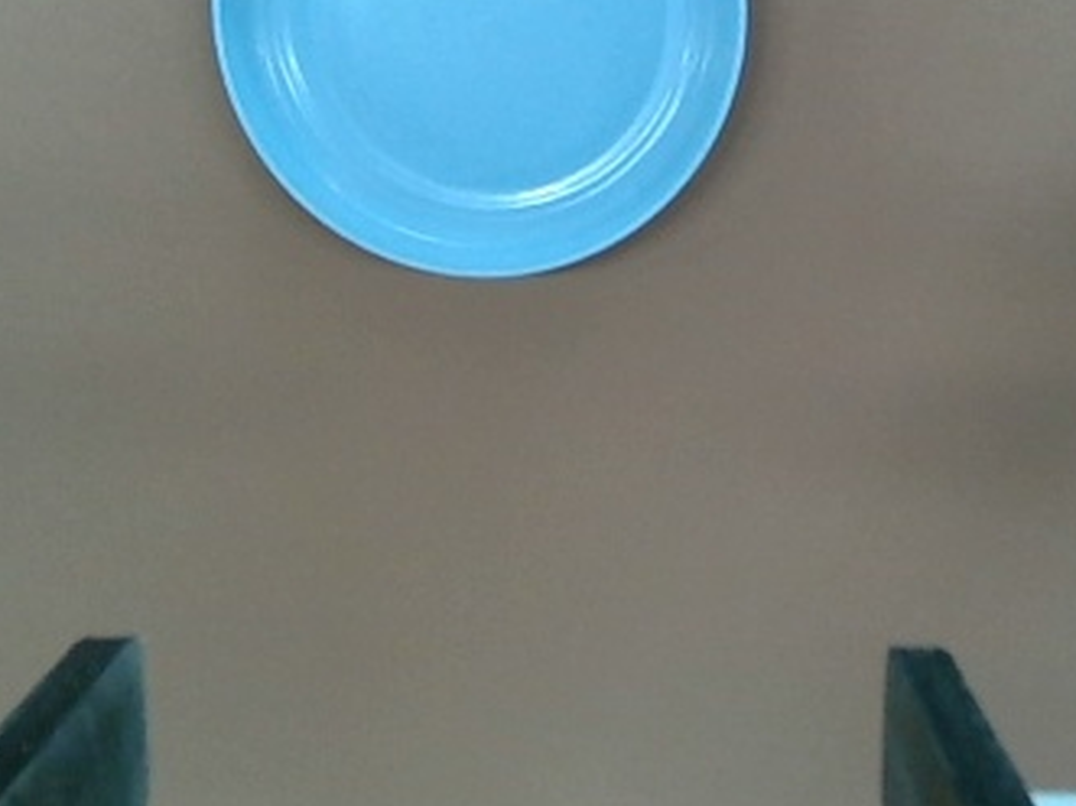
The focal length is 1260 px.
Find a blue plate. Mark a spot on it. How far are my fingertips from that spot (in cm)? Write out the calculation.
Where the fingertips would meet: at (526, 677), depth ≈ 16.4 cm
Blue plate: at (479, 11), depth ≈ 48.4 cm
Forward = object depth − fingertip depth = 48.4 − 16.4 = 32.0 cm
Right of the fingertips ≈ -3.9 cm
Down from the fingertips ≈ -14.0 cm
Distance = √(forward² + right² + down²) = √(32.0² + (-3.9)² + (-14.0)²) = 35.1 cm
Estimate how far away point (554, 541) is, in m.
0.533
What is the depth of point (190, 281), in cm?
52.0
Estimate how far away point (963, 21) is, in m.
0.480
